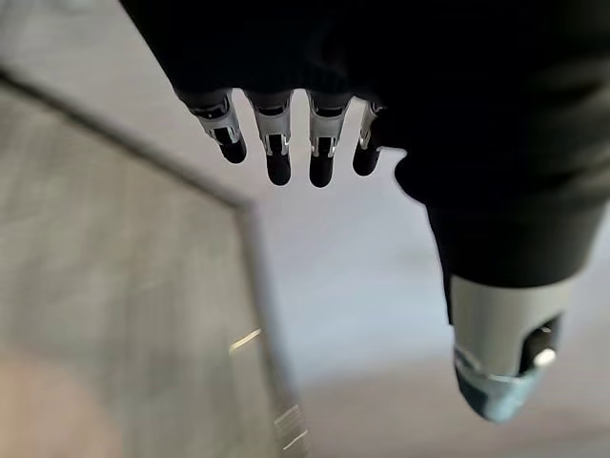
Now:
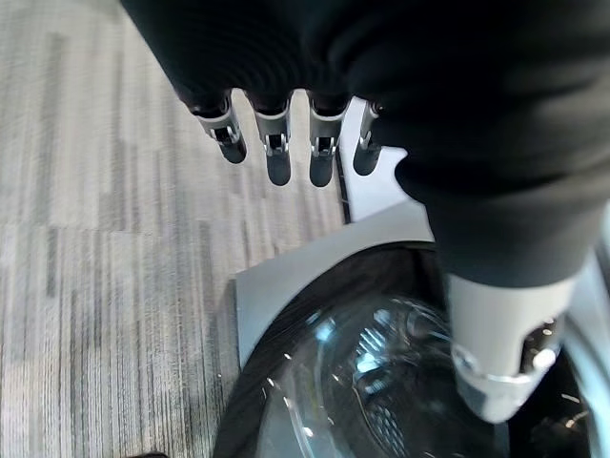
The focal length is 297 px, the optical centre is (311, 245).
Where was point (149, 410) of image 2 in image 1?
out of view
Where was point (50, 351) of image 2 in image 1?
out of view
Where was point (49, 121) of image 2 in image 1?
out of view
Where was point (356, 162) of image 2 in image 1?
on the gripper
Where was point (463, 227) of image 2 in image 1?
on the gripper
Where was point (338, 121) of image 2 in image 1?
on the gripper
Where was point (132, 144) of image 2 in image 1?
out of view
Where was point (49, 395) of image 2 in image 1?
out of view
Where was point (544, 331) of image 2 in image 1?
on the gripper
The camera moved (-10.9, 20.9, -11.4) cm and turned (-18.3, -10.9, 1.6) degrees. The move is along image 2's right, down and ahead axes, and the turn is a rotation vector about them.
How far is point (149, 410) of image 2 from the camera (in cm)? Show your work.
Match in image 1: out of view, so can't triangulate
Depth ≈ 56.9 cm
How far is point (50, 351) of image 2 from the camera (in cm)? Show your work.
Match in image 1: out of view, so can't triangulate
Depth ≈ 50.3 cm
